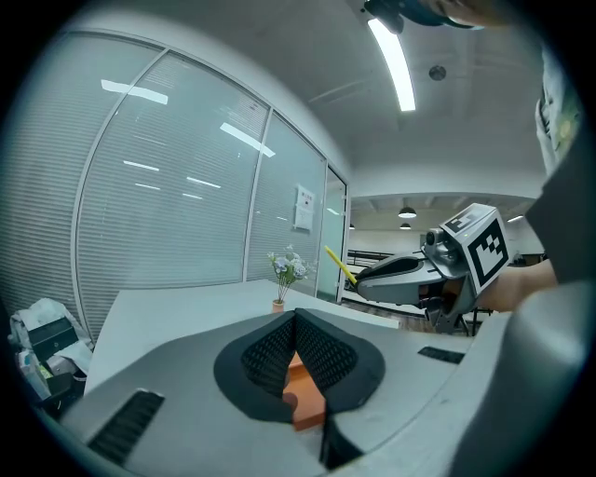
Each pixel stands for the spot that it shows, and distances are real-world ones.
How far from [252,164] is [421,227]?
5414 millimetres

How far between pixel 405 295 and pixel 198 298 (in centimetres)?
84.5

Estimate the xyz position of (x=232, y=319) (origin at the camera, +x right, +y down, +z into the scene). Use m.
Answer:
(-0.277, 0.338, 0.509)

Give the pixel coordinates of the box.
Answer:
(304, 396)

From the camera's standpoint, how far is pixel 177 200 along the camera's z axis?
65.9 centimetres

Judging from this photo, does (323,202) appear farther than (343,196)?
No

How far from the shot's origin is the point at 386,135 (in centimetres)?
231.1

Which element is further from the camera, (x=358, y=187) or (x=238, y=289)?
(x=358, y=187)

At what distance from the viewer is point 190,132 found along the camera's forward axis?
2.101ft

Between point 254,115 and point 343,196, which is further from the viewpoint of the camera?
point 343,196

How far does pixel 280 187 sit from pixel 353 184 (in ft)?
6.663

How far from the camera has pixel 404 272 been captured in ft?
0.470

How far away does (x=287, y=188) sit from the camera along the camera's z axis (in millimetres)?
1352

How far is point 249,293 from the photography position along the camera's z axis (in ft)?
2.696

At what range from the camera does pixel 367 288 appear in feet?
0.520

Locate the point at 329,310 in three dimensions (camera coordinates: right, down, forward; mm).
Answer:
(161, 382, 686)

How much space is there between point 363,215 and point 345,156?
2946 millimetres

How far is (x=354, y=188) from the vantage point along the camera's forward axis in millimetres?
2683
